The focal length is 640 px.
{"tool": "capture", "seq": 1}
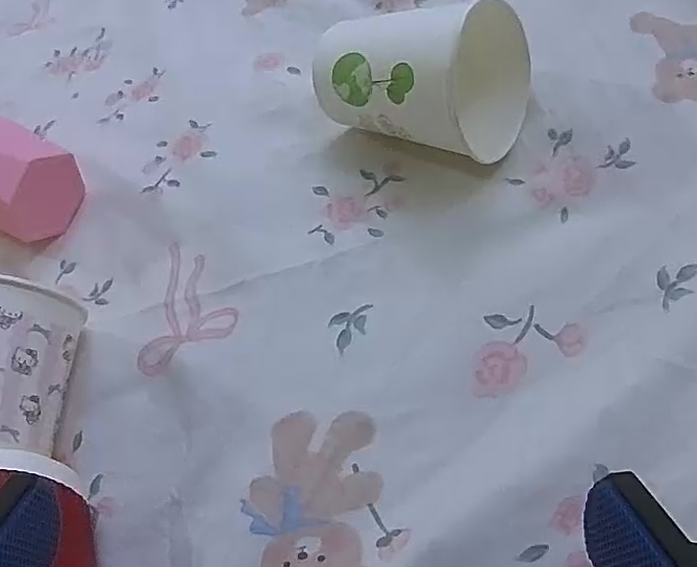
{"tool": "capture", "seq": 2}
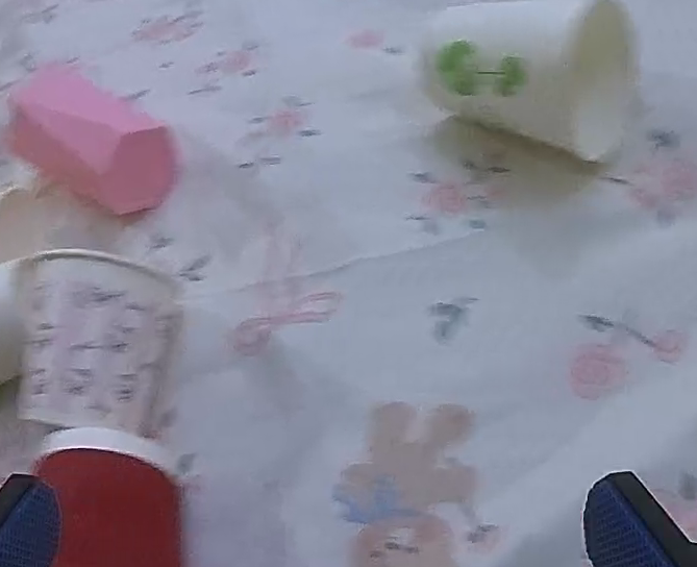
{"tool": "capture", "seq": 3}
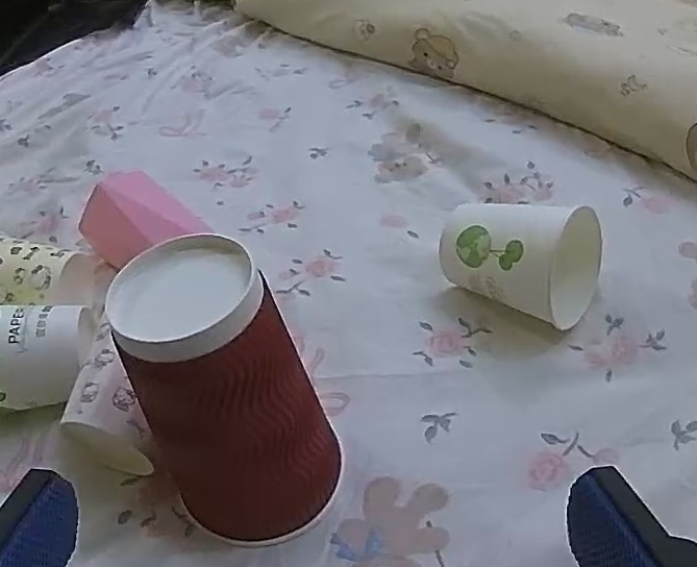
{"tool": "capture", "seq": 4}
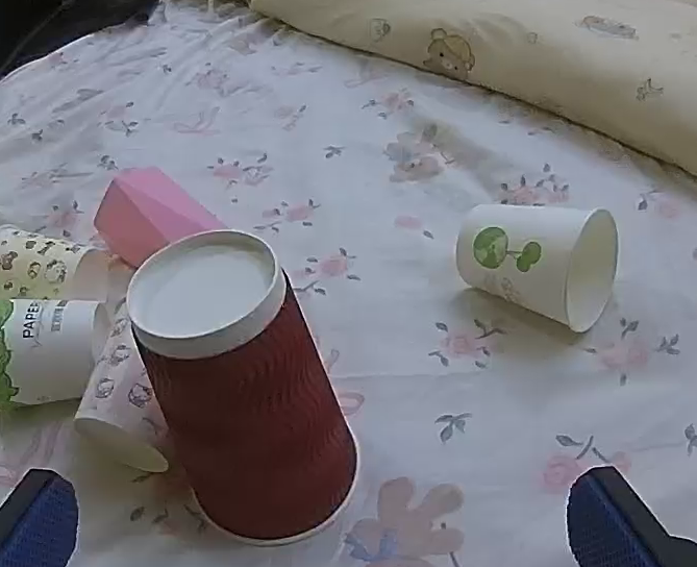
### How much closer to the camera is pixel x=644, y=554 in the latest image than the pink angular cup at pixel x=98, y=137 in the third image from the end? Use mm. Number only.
217

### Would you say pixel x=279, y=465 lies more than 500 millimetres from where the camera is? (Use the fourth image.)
No.

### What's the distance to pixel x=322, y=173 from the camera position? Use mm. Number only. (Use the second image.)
309

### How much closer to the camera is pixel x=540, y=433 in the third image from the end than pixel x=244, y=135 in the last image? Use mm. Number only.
351

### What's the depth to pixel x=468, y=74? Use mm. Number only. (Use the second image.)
257

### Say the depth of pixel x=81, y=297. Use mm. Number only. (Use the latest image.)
372

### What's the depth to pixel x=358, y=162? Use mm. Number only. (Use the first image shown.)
297

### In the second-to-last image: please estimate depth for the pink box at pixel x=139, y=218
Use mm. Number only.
393

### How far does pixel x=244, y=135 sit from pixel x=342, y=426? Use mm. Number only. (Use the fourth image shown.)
368

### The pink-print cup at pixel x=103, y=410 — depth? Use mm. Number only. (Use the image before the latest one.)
278

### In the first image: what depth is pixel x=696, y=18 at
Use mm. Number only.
272

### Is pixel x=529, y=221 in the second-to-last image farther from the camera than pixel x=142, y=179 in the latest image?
No.

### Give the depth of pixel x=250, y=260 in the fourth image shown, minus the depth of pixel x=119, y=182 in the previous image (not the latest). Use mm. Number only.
-178

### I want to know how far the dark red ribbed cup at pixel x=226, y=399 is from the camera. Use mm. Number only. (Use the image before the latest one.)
226

